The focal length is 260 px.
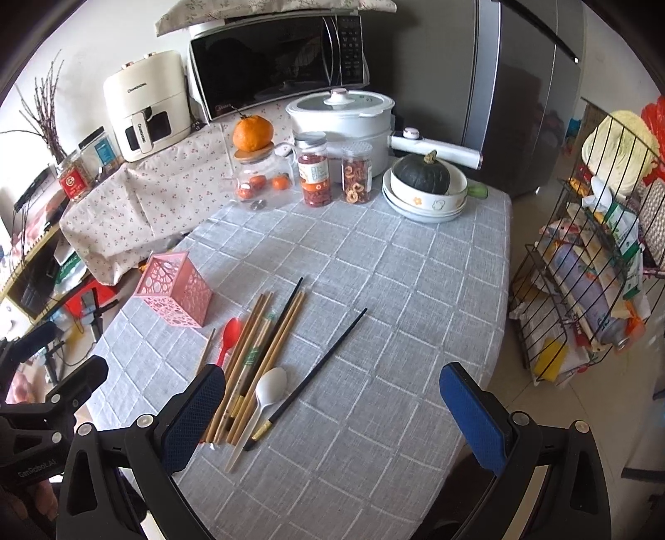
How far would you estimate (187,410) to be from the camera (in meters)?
0.07

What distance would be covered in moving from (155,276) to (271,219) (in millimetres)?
254

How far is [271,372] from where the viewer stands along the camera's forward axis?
31.1cm

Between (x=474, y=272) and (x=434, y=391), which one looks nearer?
(x=434, y=391)

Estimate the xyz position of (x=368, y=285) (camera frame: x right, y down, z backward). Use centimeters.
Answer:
(5.1, -1.1, -38.5)

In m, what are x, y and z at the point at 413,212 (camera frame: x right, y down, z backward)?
(0.141, -0.143, -0.426)

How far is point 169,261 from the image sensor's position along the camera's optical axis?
1.064ft

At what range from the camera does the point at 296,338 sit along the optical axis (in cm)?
34.4

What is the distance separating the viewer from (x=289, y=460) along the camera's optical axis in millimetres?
252

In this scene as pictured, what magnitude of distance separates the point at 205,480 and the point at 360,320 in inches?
12.25

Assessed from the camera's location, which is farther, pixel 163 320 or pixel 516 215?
pixel 516 215

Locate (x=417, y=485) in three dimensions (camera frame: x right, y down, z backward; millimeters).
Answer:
(96, 223, -221)

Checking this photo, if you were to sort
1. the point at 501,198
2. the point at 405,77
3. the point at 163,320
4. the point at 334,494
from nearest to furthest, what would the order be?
the point at 334,494 → the point at 163,320 → the point at 501,198 → the point at 405,77

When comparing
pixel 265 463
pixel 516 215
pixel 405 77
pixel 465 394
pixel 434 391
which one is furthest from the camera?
pixel 516 215

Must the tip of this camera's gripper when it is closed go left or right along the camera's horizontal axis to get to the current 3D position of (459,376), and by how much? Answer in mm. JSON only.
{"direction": "right", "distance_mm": 48}

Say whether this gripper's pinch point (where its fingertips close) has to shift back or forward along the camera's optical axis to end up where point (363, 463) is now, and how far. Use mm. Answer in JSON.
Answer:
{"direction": "forward", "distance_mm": 117}

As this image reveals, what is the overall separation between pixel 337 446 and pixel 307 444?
0.115ft

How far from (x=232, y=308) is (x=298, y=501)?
0.29 m

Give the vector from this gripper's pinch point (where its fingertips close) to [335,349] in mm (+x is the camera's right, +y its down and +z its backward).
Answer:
(0, 38, -198)

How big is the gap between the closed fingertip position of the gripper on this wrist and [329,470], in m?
0.20

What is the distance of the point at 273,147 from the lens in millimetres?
435

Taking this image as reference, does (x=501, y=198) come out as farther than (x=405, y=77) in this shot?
No

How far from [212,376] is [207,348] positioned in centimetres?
28.6

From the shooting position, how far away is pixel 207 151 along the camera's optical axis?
1.828 ft

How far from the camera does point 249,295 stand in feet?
1.27

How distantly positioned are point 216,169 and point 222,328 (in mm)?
514

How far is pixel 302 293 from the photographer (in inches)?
15.00
